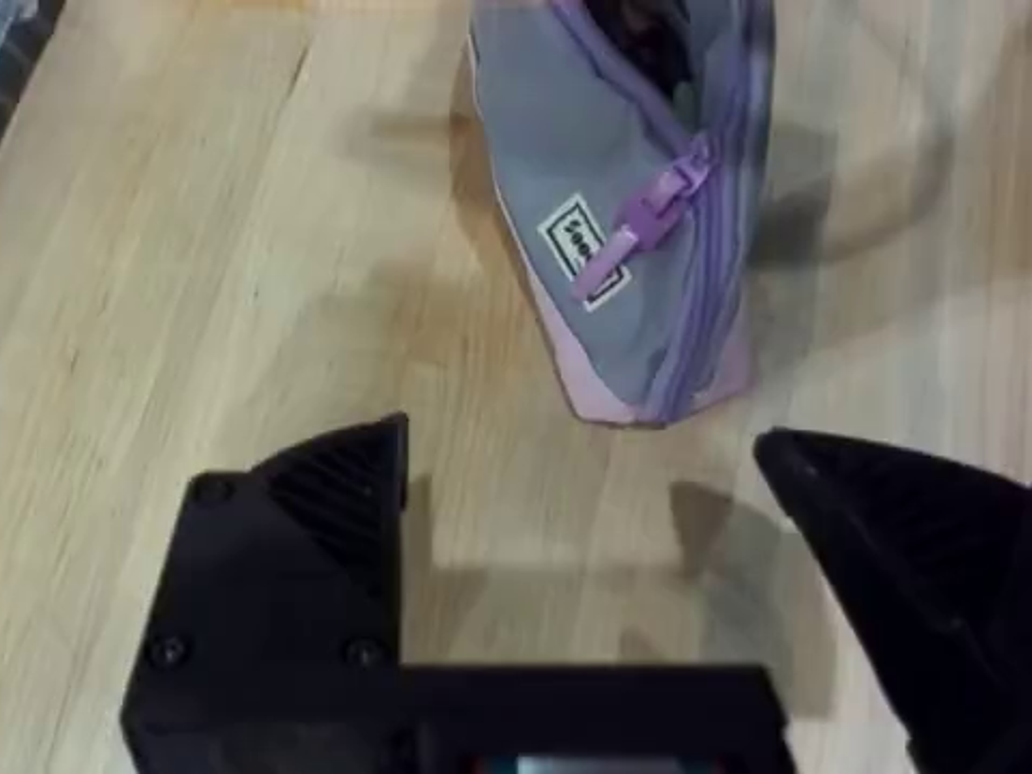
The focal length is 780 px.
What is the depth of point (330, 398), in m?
0.334
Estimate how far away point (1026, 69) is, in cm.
34.8
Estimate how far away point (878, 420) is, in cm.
30.8
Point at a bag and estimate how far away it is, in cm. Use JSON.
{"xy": [588, 151], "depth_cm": 28.0}
